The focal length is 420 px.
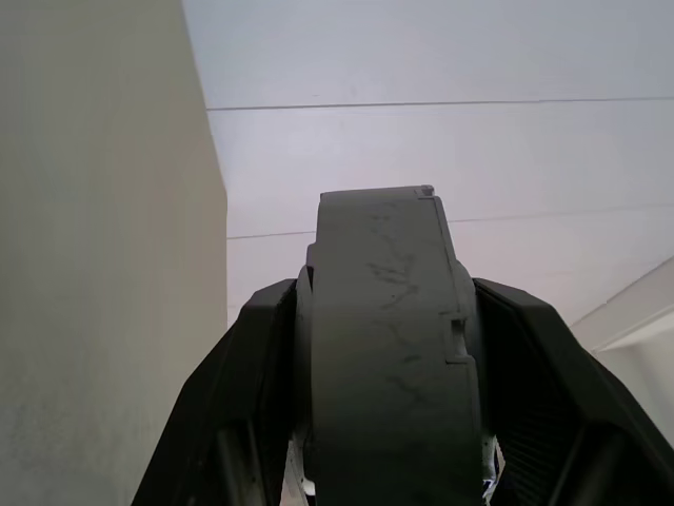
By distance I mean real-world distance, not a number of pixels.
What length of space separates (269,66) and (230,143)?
0.157 meters

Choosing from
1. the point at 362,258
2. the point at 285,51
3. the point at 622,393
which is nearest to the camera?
the point at 622,393

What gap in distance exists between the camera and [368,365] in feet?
0.241

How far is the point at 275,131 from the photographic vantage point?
70.1 cm

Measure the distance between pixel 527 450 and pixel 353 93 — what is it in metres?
0.655

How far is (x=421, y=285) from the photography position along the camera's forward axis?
8.3 cm

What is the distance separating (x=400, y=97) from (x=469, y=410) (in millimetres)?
664

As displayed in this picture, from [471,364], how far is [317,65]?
0.627 metres

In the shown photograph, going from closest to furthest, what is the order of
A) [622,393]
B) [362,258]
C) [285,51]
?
[622,393] < [362,258] < [285,51]

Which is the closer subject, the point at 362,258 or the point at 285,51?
the point at 362,258

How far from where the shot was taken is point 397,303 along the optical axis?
80 millimetres

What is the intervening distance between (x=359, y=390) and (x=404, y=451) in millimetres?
12

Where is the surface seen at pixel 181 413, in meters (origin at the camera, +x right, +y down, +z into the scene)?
(-0.024, 0.024, 0.063)

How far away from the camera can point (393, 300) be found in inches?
3.16

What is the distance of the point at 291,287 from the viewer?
0.093 m

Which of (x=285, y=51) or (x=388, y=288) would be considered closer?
(x=388, y=288)

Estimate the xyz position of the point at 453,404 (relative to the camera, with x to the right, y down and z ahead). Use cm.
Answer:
(1.9, 2.5, 7.0)

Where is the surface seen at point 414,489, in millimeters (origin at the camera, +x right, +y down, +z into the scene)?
(12, 38, 66)

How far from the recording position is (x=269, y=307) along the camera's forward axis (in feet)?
0.265

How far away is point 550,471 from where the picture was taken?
6.5cm

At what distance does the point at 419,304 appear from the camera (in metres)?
0.080
